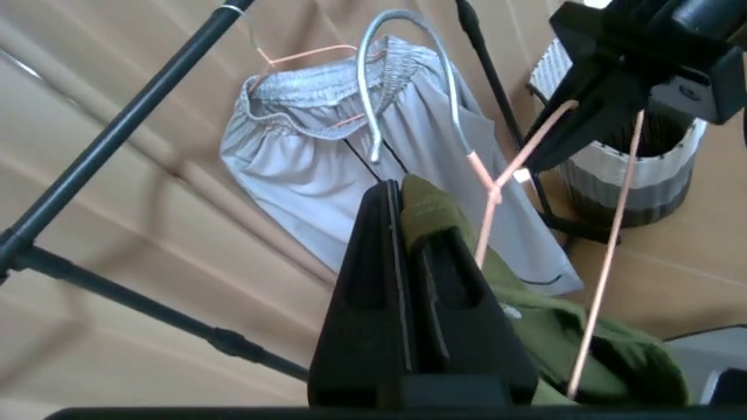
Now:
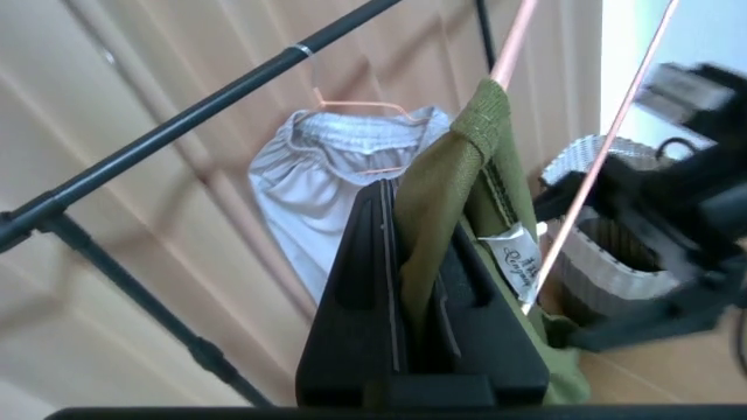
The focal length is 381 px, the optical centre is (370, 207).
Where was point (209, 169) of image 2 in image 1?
[177, 162]
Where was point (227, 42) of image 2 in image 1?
[154, 20]
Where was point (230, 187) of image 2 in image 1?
[205, 174]
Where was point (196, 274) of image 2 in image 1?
[202, 267]
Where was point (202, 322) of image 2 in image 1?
[222, 310]
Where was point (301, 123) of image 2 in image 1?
[256, 90]
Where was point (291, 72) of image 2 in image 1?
[228, 36]
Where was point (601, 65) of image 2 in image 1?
out of view
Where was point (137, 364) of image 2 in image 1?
[172, 362]
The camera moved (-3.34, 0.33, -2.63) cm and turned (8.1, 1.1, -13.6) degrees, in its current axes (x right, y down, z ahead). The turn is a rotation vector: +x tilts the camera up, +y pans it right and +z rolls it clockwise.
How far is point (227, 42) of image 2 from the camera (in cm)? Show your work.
Match in image 1: (154, 20)
Lens distortion: small
Corrected for the turn = (154, 20) rotated by (-8.1, -1.1, 13.6) degrees = (200, 38)
Shift in x = 200 − 227 = -27 px
Pixels from centre = 200 − 370 = -170 px
Depth = (focal length × move right − pixels from centre × move ahead) / shift = (381 × (-3.34) − (-170) × (-2.63)) / (-27) = (-1272.54 − 447.1) / (-27) = -1719.64 / (-27) = 63.7 cm
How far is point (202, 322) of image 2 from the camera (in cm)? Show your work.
Match in image 1: (222, 310)
Lens distortion: small
Corrected for the turn = (222, 310) rotated by (-8.1, -1.1, 13.6) degrees = (179, 330)
Shift in x = 179 − 202 = -23 px
Pixels from centre = 179 − 370 = -191 px
Depth = (focal length × move right − pixels from centre × move ahead) / shift = (381 × (-3.34) − (-191) × (-2.63)) / (-23) = (-1272.54 − 502.33) / (-23) = -1774.87 / (-23) = 77.2 cm
